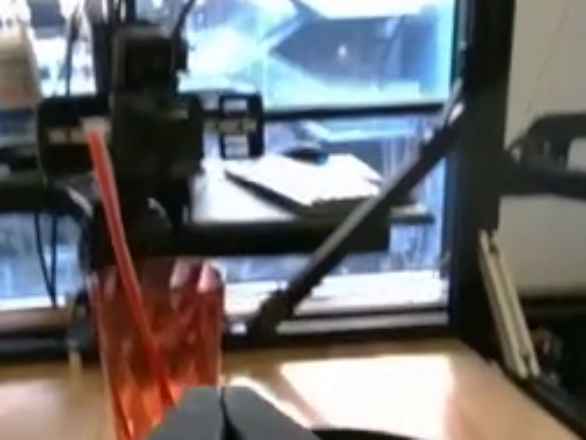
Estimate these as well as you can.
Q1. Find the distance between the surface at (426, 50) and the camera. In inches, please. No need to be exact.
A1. approximately 141 in

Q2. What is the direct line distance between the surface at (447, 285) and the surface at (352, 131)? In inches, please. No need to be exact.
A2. approximately 110 in

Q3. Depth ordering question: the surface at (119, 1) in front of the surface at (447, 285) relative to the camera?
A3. no

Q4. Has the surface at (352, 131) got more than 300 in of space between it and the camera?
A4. no

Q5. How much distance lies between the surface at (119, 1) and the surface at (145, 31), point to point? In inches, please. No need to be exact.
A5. approximately 18 in

